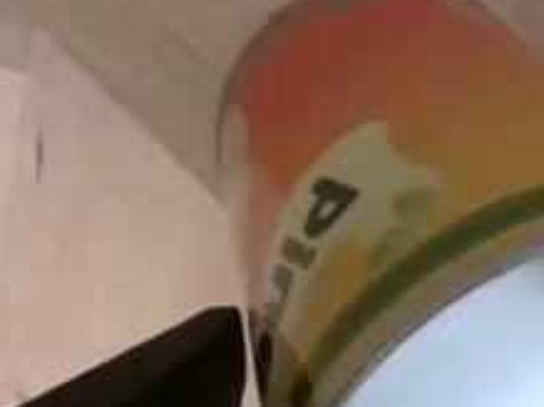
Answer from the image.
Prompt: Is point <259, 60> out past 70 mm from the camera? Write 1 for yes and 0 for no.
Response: 1

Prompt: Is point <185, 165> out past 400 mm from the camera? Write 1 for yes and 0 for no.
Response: 0

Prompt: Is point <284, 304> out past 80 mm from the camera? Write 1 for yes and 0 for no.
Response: 1

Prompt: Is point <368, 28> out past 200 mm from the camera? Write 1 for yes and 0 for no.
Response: 0

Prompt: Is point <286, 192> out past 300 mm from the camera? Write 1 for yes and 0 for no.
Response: 0

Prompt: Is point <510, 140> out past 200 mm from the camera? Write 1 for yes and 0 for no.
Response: 0

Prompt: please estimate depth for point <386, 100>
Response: 111 mm

